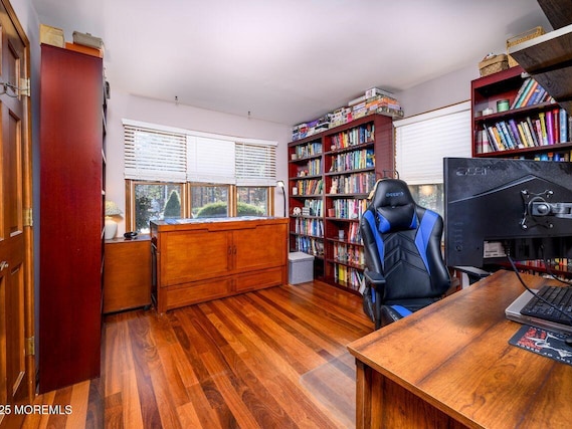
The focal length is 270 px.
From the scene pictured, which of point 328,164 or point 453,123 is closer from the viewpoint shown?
point 453,123

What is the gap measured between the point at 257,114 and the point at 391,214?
2.77m

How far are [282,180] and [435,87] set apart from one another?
8.20 feet

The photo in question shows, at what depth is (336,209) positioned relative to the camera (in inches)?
148

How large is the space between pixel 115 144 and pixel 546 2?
3.75 metres

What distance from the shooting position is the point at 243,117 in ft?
13.4

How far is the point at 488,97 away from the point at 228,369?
10.2 ft

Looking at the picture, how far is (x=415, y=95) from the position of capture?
9.87 ft

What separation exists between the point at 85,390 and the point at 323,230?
9.54 ft

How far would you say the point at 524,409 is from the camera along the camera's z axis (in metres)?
0.51

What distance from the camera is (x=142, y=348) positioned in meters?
2.21

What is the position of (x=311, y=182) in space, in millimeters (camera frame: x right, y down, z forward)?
(401, -503, 4242)

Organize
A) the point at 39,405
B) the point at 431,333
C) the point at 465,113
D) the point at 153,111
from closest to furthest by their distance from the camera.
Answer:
the point at 431,333, the point at 39,405, the point at 465,113, the point at 153,111

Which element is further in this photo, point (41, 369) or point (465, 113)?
point (465, 113)

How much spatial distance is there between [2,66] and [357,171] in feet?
9.99

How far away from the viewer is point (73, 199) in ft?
5.73

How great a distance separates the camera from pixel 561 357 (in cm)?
66

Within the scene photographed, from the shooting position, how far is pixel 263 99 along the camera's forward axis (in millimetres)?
3409

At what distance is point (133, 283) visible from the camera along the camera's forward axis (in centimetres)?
294

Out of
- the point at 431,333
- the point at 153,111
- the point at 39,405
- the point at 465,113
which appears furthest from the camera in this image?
the point at 153,111

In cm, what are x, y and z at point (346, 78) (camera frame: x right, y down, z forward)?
(63, -141, 280)

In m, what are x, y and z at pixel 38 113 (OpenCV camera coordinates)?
(-1.57, -0.65, 1.80)

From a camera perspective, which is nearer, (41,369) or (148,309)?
(41,369)
